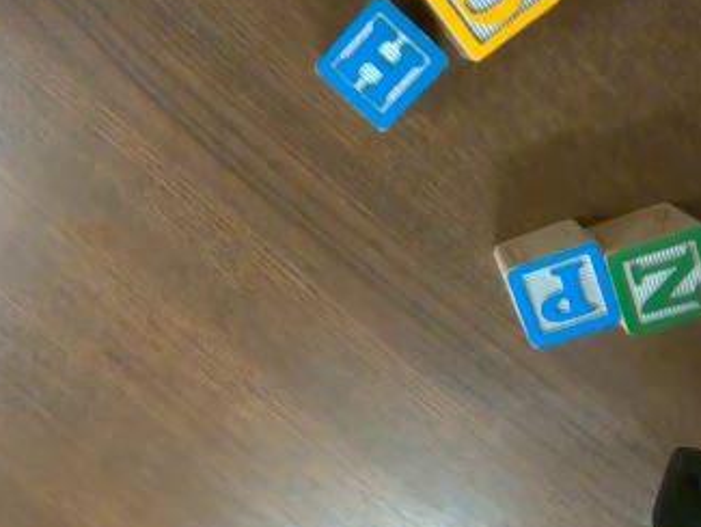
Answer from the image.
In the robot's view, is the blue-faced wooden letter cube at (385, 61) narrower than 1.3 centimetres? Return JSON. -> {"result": false}
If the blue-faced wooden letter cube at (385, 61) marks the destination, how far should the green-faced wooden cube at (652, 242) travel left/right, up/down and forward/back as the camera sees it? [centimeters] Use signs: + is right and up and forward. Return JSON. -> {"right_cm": -8.4, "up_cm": 5.5, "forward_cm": -0.3}
